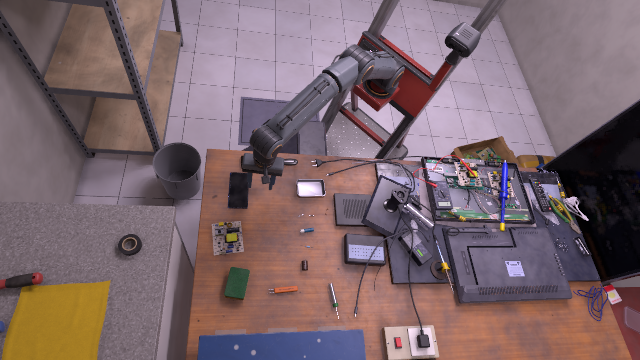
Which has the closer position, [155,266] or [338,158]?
[155,266]

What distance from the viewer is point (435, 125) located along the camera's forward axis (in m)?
2.794

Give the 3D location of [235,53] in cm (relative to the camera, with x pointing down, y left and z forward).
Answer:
(-93.7, 62.6, 272.5)

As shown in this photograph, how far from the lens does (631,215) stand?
1.411 m

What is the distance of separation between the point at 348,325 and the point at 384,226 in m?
0.378

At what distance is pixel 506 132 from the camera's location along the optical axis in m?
2.913

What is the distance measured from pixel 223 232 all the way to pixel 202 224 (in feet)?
0.259

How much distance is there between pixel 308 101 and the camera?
1081 mm

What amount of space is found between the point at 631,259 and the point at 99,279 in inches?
72.97

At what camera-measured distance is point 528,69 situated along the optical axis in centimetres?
323.4

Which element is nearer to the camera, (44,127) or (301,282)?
(301,282)

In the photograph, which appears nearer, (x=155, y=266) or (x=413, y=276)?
(x=155, y=266)

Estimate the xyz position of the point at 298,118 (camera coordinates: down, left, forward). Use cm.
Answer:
(-18.0, 6.3, 107.8)

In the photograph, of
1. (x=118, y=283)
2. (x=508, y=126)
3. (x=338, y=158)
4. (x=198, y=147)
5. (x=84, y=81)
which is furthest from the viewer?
(x=508, y=126)

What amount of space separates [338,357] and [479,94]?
2.763m

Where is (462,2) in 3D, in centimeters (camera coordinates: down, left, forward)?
(-173.4, -139.2, 359.4)

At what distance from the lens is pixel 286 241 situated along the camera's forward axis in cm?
131.5

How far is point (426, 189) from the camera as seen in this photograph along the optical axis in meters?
1.516

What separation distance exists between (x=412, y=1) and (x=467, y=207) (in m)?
2.699

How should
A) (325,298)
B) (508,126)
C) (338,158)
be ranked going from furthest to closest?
(508,126) → (338,158) → (325,298)

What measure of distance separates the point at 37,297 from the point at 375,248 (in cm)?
102.5

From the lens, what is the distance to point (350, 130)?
236.2cm

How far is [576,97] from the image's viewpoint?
274.9cm
